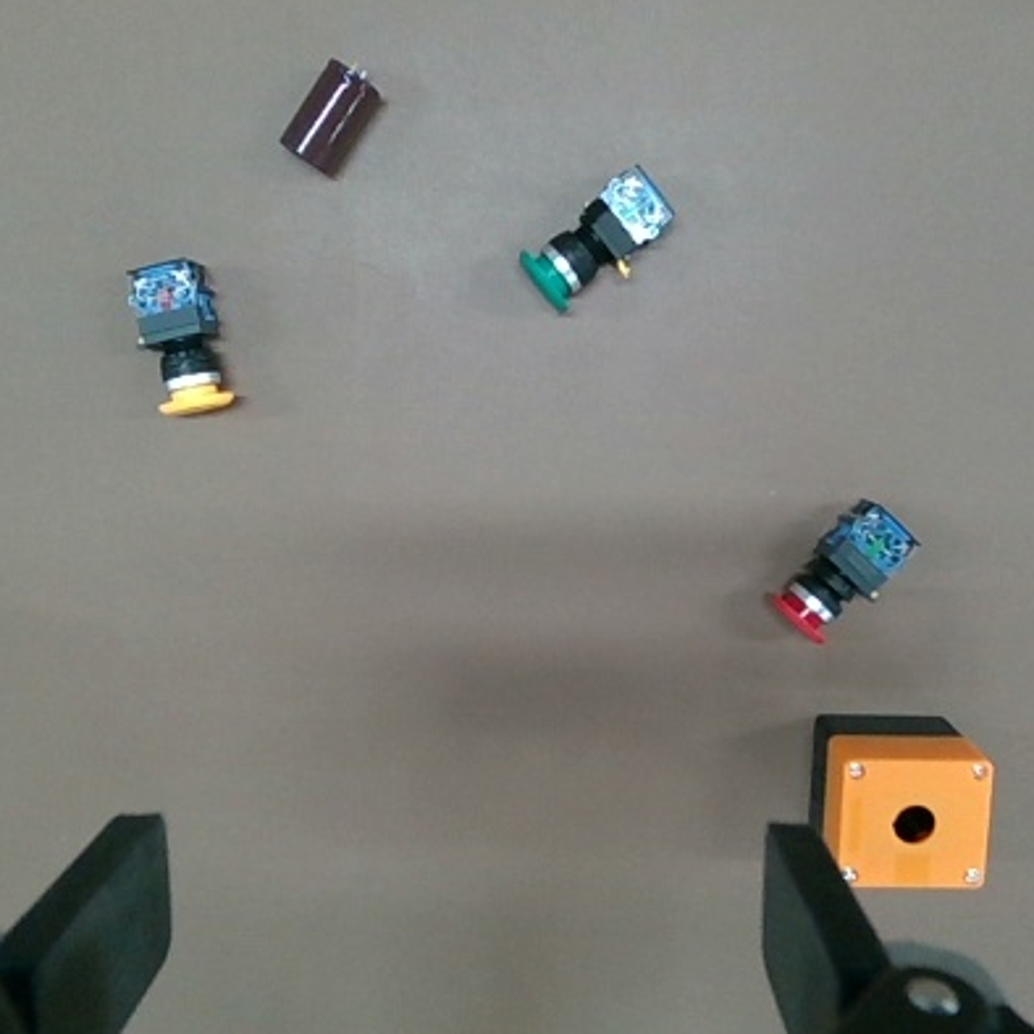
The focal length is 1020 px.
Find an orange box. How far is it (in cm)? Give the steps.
Location: (898, 785)
Edges: (902, 717), (902, 885)
Span in the image = 885 - 717 = 168 px
True span ≈ 9.0 cm
Distance from the camera = focal length × true span / span in the image = 1020 × 9.0 / 168 = 54.6 cm
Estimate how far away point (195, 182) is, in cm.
54.8
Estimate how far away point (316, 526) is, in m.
0.574
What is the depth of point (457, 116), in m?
0.540
